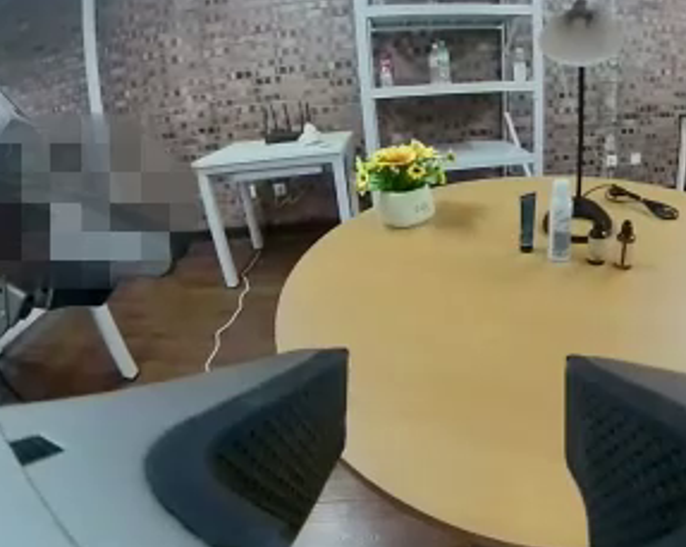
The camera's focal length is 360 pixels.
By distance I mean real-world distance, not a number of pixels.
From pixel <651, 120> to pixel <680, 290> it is 277.3 centimeters.
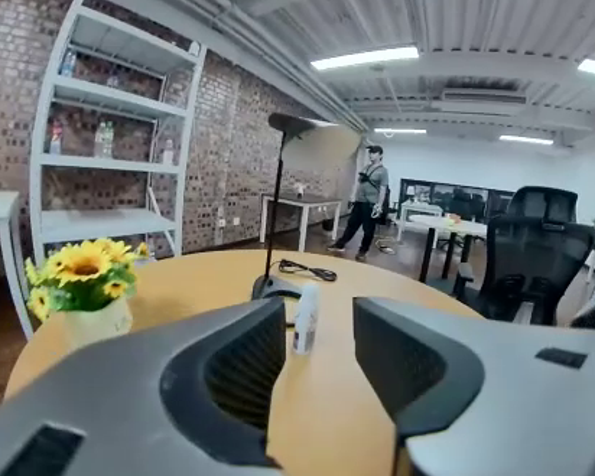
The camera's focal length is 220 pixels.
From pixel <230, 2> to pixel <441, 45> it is 259.5 centimeters.
